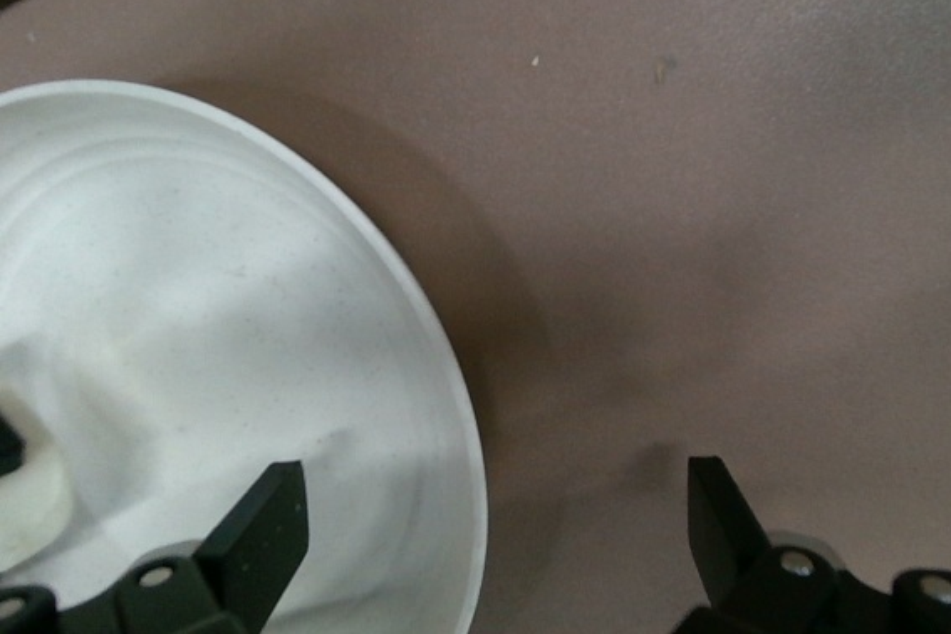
In the wrist view, how should the gripper be shifted to sit in line with the plate @ x=210, y=319?
(A) right by 8.0 centimetres; down by 3.4 centimetres
(B) right by 8.0 centimetres; up by 3.4 centimetres
(C) left by 8.0 centimetres; down by 3.4 centimetres
(D) left by 8.0 centimetres; up by 3.4 centimetres
=> D
